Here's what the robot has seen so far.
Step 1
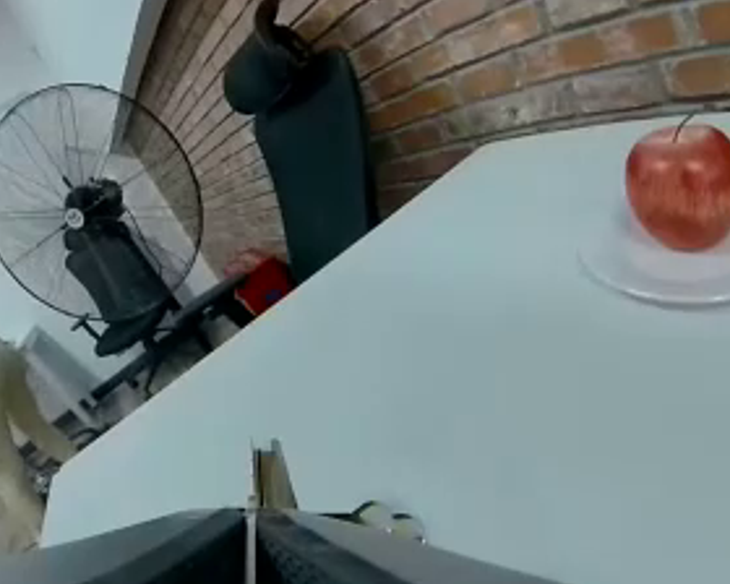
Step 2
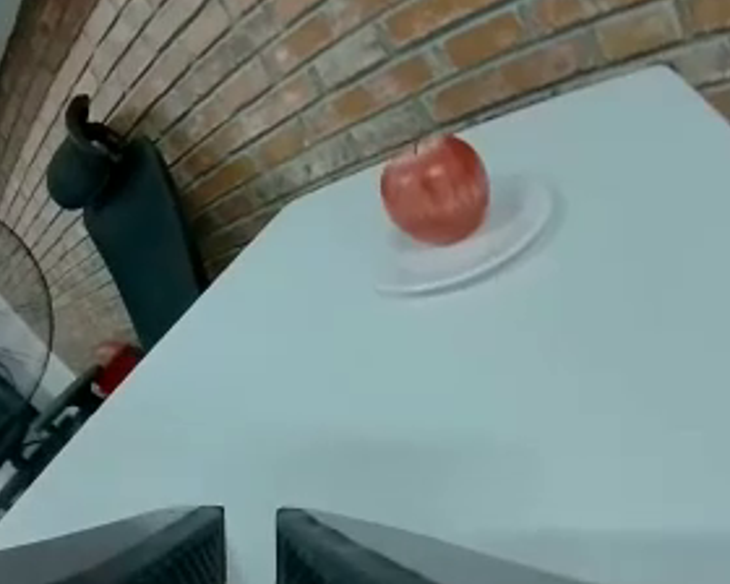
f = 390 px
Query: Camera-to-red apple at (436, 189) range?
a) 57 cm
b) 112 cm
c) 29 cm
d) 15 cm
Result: c) 29 cm
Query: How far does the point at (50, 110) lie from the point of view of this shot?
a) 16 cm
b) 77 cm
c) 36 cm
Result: b) 77 cm
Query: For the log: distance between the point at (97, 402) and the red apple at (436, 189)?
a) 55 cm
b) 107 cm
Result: b) 107 cm
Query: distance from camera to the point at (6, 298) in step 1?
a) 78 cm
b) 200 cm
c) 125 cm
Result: b) 200 cm
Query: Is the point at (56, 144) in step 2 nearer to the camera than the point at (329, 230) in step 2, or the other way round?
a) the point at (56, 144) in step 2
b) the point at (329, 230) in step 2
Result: b) the point at (329, 230) in step 2
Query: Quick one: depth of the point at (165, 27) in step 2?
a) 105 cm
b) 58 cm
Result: b) 58 cm
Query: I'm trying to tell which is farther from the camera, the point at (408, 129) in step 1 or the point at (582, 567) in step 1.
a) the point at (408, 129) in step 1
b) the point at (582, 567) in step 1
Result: a) the point at (408, 129) in step 1
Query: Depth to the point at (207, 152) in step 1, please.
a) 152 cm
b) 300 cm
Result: a) 152 cm
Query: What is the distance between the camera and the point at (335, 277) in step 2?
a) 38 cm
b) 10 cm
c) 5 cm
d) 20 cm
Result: a) 38 cm
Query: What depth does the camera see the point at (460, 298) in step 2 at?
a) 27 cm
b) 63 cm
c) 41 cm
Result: a) 27 cm
